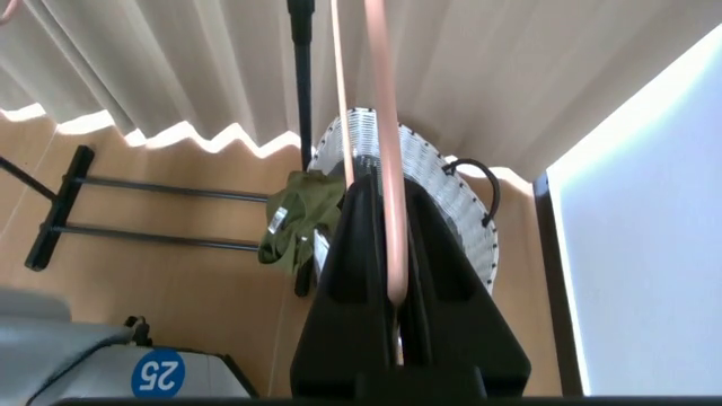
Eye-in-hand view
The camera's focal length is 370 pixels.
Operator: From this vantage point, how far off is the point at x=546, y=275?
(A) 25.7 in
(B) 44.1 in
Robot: (B) 44.1 in
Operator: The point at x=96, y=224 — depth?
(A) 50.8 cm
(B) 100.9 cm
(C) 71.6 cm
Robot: (B) 100.9 cm
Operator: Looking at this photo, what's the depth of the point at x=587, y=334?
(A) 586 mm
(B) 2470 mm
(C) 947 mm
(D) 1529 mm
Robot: (C) 947 mm
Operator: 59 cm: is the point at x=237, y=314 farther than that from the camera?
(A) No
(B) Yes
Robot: (B) Yes
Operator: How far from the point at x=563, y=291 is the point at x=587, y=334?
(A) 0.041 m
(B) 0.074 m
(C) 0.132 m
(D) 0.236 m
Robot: (C) 0.132 m
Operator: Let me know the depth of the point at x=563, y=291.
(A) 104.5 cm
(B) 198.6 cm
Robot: (A) 104.5 cm
